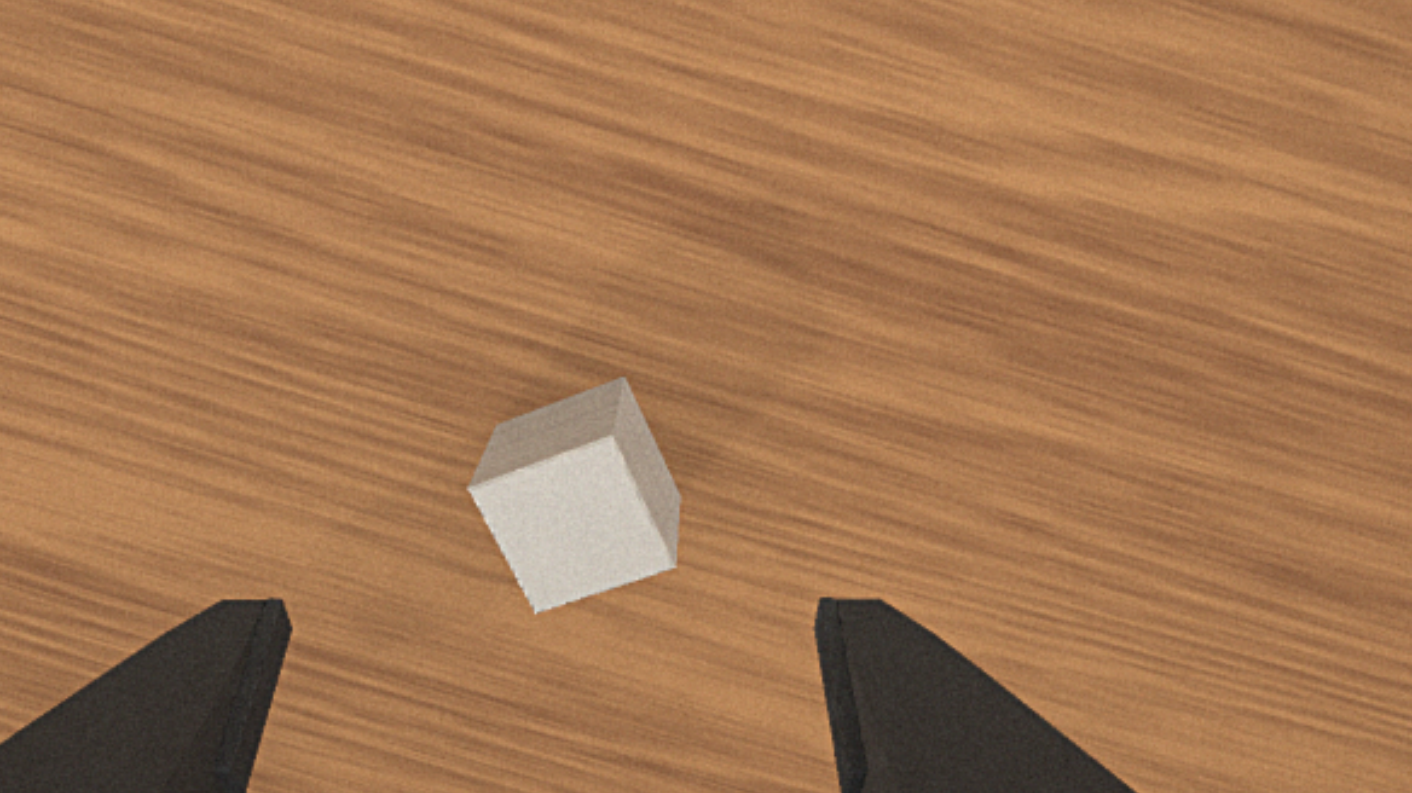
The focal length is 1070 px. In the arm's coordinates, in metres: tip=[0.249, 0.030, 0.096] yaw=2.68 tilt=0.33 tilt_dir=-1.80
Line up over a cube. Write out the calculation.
Cube: at (579, 496)
Where the gripper would land: (592, 444)
Offset right in the picture ≈ -0.002 m
Offset up in the picture ≈ -0.010 m
Picture right, in the arm's axes = (cos(yaw), sin(yaw)) = (cos(2.68), sin(2.68)) = (-0.895, 0.445)
Picture up, in the arm's axes = (-sin(yaw), cos(yaw)) = (-0.445, -0.895)
Move = offset right × picture right + offset up × picture up = -0.002 × (-0.895, 0.445) + (-0.010) × (-0.445, -0.895) = (0.006, 0.008) m
New position = tip + move = (0.249, 0.030) + (0.006, 0.008) = (0.255, 0.038) m
Length of the move = √(0.006² + 0.008²) = 0.010 m
Lined up before the move (within 0.02 m)? 0.010 < 0.02, so yes
